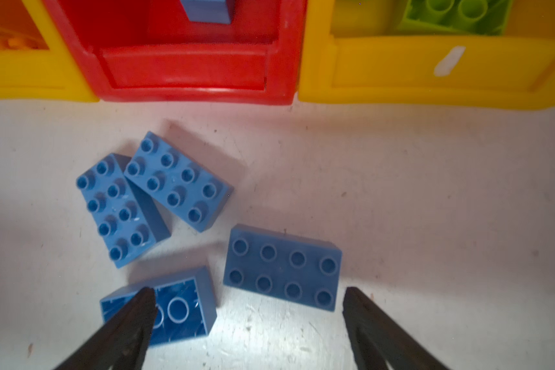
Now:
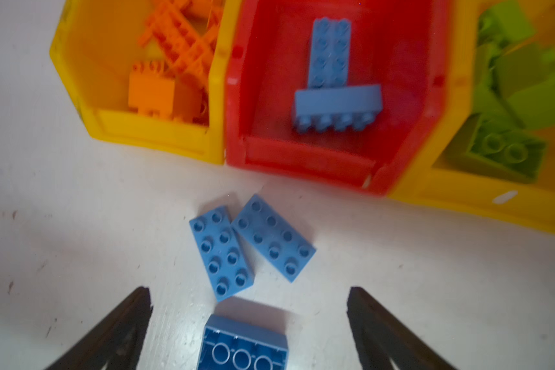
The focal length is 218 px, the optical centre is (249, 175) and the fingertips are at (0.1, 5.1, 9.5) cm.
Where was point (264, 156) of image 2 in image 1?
[132, 74]
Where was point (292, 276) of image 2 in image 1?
[196, 223]
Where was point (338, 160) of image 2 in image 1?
[219, 57]
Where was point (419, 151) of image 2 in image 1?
[305, 10]
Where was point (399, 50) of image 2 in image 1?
out of view
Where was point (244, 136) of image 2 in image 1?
[95, 48]
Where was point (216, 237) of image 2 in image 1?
[106, 192]
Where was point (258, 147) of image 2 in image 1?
[118, 62]
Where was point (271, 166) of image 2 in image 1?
[148, 86]
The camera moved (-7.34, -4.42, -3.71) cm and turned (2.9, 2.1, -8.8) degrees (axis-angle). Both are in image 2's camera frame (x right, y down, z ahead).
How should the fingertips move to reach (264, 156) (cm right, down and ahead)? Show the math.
Match in image 1: (132, 74)
Lens distortion: small
Corrected for the turn = (132, 74) rotated by (-2.9, -2.1, 8.8) degrees = (141, 68)
Shift in x = 141 − 264 = -123 px
Pixels from centre = 141 − 249 = -108 px
Depth = (focal length × move right − pixels from centre × move ahead) ÷ shift = (218 × (-7.34) − (-108) × (-3.71)) ÷ (-123) = (-1600.12 − 400.68) ÷ (-123) = -2000.8 ÷ (-123) = 16.3 cm
Right of the camera = (x − centre x) × depth ÷ focal length = (264 − 249) × 16.3 ÷ 218 = 1.1 cm
Down from the camera = (y − centre y) × depth ÷ focal length = (156 − 175) × 16.3 ÷ 218 = -1.4 cm
From the fingertips = (right, down, depth) − fingertips = (1.1, -1.4, 16.3) − (0.1, 5.1, 9.5) = (1.0, -6.5, 6.8) cm
Between the fingers? no
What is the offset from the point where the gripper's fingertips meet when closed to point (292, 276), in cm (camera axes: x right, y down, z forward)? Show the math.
Match in image 1: (196, 223)
Lens distortion: small
Corrected for the turn = (196, 223) rotated by (-2.9, -2.1, 8.8) degrees = (179, 226)
Shift in x = 179 − 292 = -113 px
Pixels from centre = 179 − 249 = -70 px
Depth = (focal length × move right − pixels from centre × move ahead) ÷ shift = (218 × (-7.34) − (-70) × (-3.71)) ÷ (-113) = (-1600.12 − 259.7) ÷ (-113) = -1859.82 ÷ (-113) = 16.5 cm
Right of the camera ≈ 3.2 cm
Down from the camera ≈ 7.1 cm
From the fingertips = (right, down, depth) − fingertips = (3.2, 7.1, 16.5) − (0.1, 5.1, 9.5) = (3.1, 2.0, 7.0) cm
Between the fingers? no
